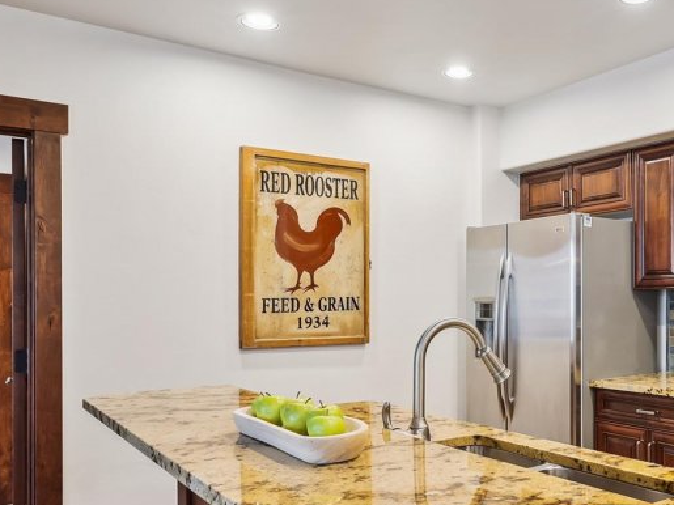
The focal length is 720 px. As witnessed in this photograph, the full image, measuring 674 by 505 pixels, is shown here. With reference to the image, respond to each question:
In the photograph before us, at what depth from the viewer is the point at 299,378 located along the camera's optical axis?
3.95m

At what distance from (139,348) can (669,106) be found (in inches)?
110

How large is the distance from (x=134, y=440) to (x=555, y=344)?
229cm

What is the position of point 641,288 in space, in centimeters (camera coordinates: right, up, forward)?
(165, -19, 362)

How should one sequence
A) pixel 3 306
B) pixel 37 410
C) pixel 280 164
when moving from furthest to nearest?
pixel 3 306, pixel 280 164, pixel 37 410

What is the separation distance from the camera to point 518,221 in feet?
13.9

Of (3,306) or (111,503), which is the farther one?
(3,306)

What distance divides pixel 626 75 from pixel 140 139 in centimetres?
241

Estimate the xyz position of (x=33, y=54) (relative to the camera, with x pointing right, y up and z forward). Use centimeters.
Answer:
(-123, 82, 353)

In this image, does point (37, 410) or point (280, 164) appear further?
point (280, 164)

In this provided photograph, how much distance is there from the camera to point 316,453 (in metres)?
1.50

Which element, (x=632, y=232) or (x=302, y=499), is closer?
(x=302, y=499)

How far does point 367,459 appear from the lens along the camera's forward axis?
1.55 metres

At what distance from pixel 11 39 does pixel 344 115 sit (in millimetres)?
1547

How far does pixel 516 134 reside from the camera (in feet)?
14.4

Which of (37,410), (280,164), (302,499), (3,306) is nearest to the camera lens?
(302,499)

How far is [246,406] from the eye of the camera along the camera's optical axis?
242 cm

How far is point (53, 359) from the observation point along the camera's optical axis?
339cm

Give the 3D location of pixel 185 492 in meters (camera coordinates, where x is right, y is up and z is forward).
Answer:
(-0.46, -0.76, 2.34)

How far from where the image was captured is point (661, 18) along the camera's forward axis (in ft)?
9.88

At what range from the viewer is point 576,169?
4.07m

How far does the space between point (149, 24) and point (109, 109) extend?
1.39 feet

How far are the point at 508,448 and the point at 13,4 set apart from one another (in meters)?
2.84
